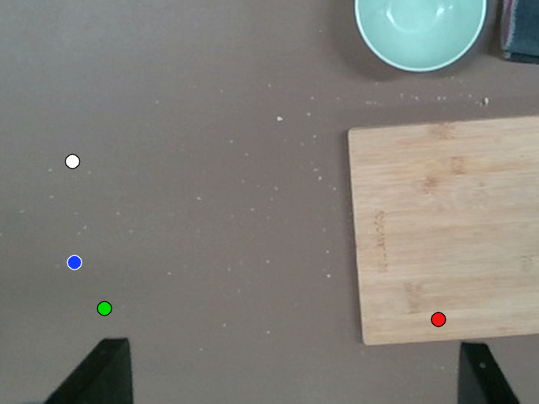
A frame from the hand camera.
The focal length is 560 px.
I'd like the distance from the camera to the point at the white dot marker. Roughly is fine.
Approx. 619 mm.
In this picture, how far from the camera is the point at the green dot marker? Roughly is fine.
Approx. 657 mm.
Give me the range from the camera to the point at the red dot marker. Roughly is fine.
Approx. 596 mm.
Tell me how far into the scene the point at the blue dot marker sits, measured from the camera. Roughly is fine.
Approx. 648 mm.
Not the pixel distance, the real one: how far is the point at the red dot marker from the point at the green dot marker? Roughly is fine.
Approx. 369 mm.
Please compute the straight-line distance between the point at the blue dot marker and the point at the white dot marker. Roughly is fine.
Approx. 113 mm.
